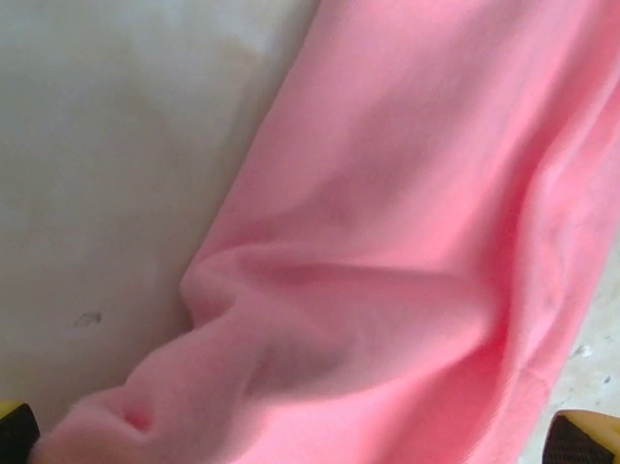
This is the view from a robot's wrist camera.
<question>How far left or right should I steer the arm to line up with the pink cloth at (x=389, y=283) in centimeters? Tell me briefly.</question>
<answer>Close to 2.9 centimetres right.</answer>
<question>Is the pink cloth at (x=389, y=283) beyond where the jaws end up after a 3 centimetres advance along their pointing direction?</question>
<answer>Yep.</answer>
